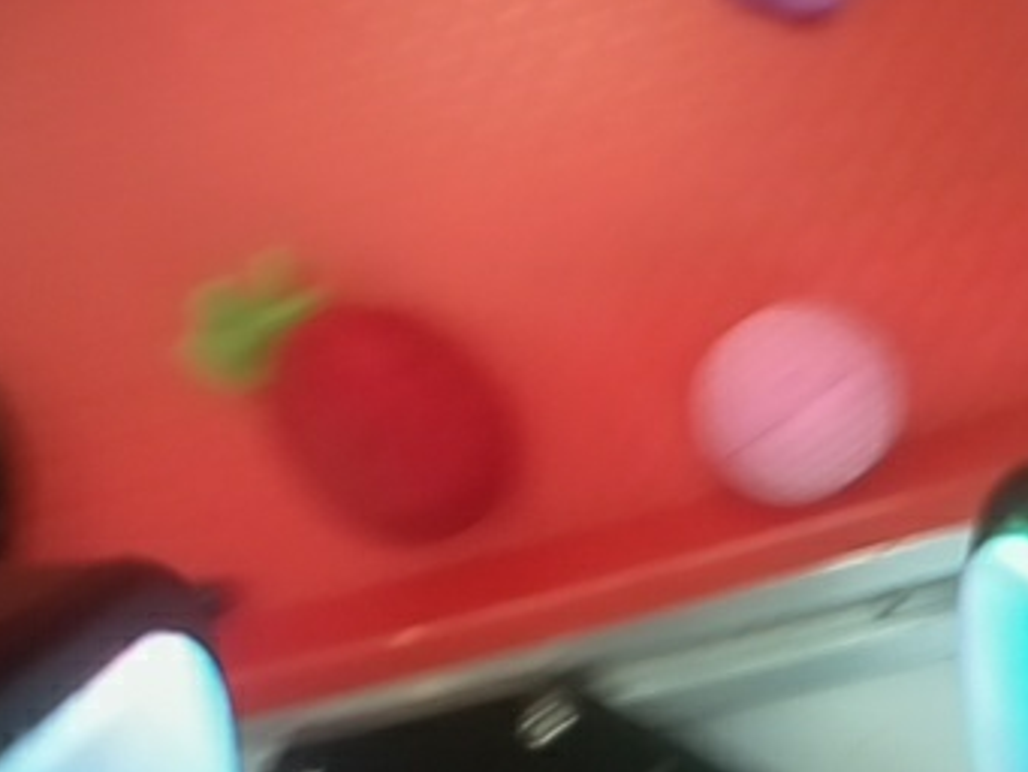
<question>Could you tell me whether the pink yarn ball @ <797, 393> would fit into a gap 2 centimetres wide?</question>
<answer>Nope</answer>
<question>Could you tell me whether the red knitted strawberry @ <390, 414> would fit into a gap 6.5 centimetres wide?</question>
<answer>Yep</answer>
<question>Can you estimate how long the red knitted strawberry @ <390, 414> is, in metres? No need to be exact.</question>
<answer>0.07 metres</answer>
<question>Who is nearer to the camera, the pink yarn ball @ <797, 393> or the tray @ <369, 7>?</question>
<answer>The pink yarn ball</answer>
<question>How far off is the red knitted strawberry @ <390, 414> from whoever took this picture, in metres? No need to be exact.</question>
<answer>0.19 metres</answer>
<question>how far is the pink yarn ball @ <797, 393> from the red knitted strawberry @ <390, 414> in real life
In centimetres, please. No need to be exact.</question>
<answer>8 centimetres</answer>
